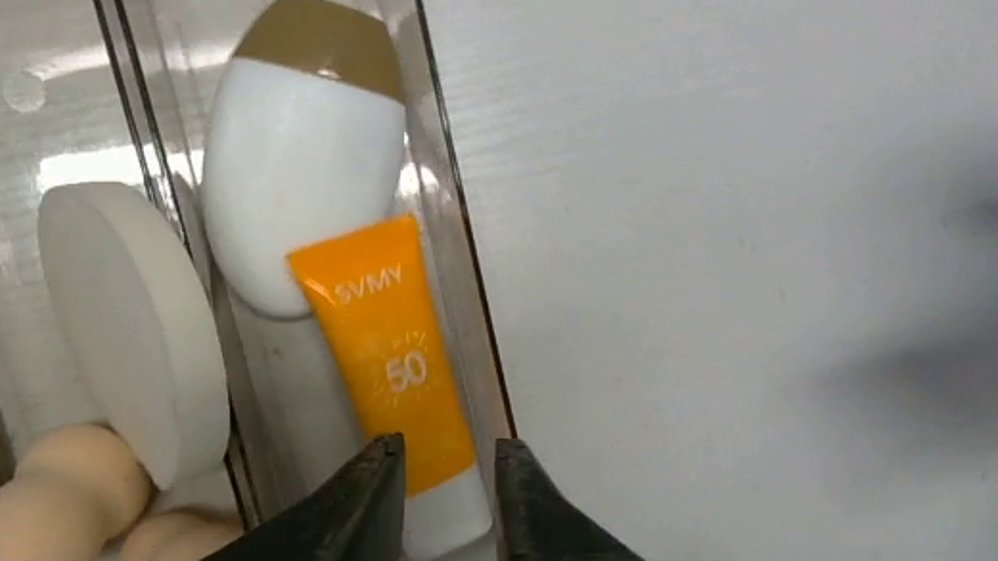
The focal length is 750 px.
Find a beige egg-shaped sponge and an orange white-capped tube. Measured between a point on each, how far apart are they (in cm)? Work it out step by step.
Beige egg-shaped sponge: pixel (90, 456), depth ≈ 22.5 cm
Orange white-capped tube: pixel (362, 280), depth ≈ 24.0 cm
Gap in the image plane ≈ 9.7 cm
Depth gap = 24.0 − 22.5 = 1.5 cm
Straight-line distance = √(gap in the image plane² + depth gap²) = √(9.7² + 1.5²) = 9.8 cm
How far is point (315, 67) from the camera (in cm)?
22.8
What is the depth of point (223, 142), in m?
0.232
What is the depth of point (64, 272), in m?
0.212
